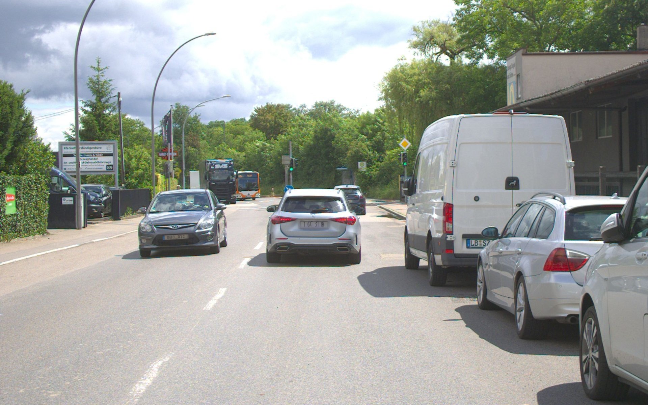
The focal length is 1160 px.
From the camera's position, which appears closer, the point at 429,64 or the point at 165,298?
the point at 165,298

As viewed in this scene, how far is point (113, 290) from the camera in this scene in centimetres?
1679

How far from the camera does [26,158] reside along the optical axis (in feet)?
112

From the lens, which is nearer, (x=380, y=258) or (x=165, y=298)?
(x=165, y=298)

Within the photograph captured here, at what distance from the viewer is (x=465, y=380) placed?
9.02 meters

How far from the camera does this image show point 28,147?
113ft

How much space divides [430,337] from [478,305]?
10.2ft

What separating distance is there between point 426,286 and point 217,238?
9.11 m

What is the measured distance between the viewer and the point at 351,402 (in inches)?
317

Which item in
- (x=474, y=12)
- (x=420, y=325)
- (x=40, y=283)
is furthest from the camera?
(x=474, y=12)

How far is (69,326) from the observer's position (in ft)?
40.1

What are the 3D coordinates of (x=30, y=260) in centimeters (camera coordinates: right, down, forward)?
(-643, 136, 2554)

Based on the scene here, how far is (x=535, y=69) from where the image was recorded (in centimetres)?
6235

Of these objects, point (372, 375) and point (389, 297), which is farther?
point (389, 297)

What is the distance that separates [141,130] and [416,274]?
55169mm

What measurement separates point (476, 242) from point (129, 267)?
8074mm

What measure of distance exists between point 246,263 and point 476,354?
466 inches

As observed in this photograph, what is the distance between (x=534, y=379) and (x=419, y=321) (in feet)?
12.6

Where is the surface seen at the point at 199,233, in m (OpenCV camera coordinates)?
(-2.66, 0.75, 25.11)

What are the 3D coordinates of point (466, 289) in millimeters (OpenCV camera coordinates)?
(2096, 1315, 16771)

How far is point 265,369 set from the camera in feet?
31.4

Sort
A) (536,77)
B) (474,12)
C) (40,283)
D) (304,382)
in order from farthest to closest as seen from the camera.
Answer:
(474,12), (536,77), (40,283), (304,382)

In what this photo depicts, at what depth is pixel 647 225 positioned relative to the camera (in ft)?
24.7
